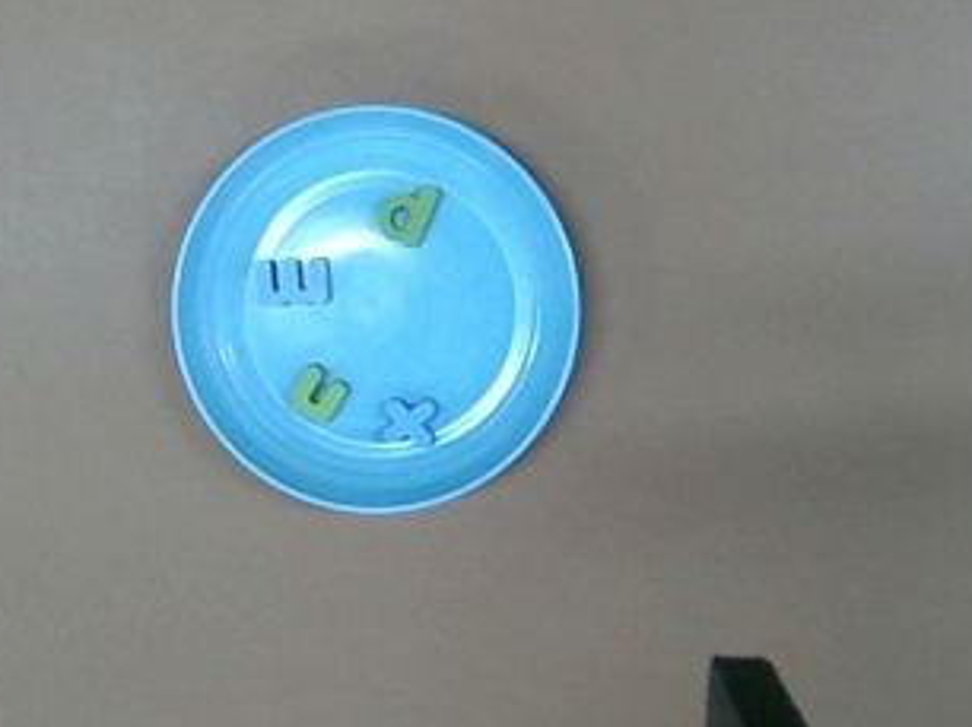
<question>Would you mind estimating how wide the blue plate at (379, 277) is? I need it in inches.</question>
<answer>7.8in</answer>
